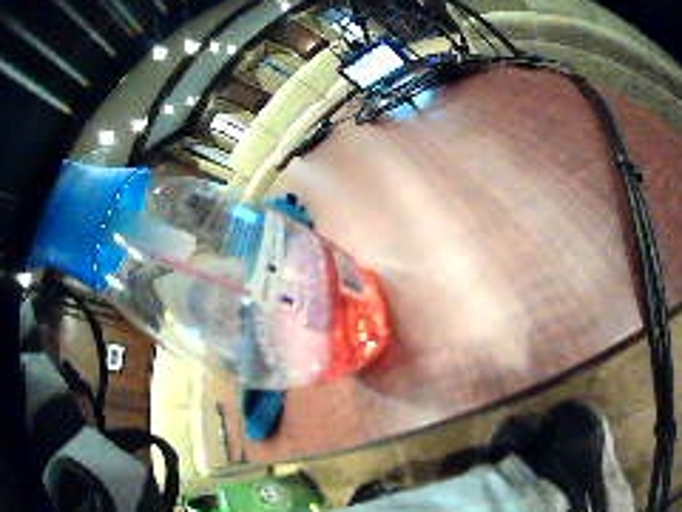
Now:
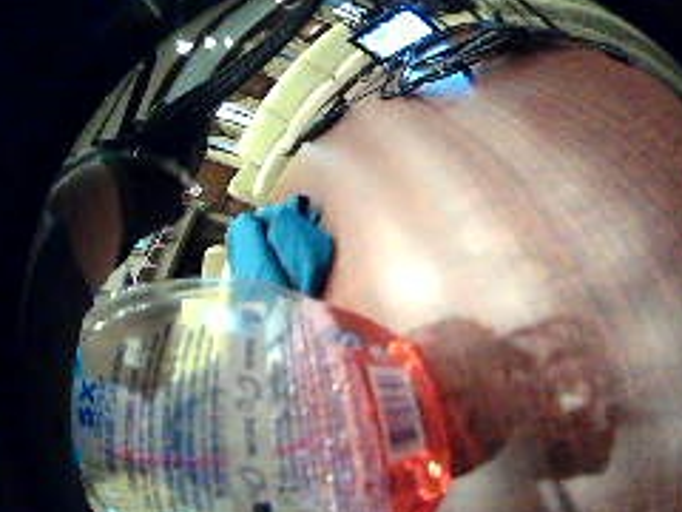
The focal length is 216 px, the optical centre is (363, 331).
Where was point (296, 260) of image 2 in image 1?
hidden
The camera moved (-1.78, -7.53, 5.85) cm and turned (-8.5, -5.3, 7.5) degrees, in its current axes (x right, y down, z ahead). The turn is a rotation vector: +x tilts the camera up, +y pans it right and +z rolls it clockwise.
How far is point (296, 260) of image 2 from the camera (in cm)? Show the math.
Match in image 1: hidden, so can't triangulate
Depth ≈ 17.4 cm
